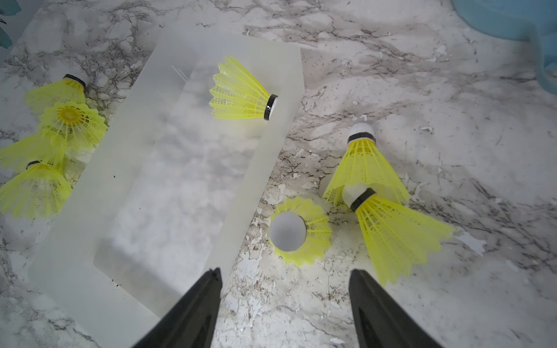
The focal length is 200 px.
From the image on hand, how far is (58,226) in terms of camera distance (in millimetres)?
194

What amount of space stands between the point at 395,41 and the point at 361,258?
0.229m

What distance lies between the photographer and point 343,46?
0.785ft

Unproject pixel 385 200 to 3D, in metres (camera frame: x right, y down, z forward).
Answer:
(0.087, 0.021, 0.161)

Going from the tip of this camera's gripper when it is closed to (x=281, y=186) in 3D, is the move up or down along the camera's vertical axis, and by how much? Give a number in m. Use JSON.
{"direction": "up", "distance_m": 0.037}

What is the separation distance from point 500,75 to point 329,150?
0.598 ft

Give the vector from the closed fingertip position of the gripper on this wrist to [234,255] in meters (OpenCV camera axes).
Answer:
(-0.046, 0.027, 0.100)

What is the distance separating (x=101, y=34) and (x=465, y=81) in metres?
0.542

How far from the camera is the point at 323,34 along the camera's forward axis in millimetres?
249

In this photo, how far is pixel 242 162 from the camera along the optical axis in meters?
0.227

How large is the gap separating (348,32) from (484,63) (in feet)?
0.475

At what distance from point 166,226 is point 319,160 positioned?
0.189m

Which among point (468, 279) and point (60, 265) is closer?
point (468, 279)

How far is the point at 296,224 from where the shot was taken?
13.3 cm

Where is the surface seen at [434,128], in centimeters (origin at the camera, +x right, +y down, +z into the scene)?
(15.4, -4.1, 19.5)

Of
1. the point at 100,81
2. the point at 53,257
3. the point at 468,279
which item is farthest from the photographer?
the point at 100,81

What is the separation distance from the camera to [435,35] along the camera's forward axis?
219 mm

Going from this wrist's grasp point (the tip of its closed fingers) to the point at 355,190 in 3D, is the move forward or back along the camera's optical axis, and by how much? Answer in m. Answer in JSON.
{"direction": "forward", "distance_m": 0.076}

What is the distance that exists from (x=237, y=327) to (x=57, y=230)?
20.1cm

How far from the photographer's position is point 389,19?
0.236m

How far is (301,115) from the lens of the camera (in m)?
0.229

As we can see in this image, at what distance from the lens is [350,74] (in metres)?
0.228

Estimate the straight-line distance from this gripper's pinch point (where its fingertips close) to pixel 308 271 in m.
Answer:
0.102

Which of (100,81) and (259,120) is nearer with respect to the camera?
(259,120)

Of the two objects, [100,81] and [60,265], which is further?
[100,81]

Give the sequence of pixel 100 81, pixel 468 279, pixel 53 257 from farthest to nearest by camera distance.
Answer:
pixel 100 81
pixel 53 257
pixel 468 279

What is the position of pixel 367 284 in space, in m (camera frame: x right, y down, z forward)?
(0.037, 0.044, 0.083)
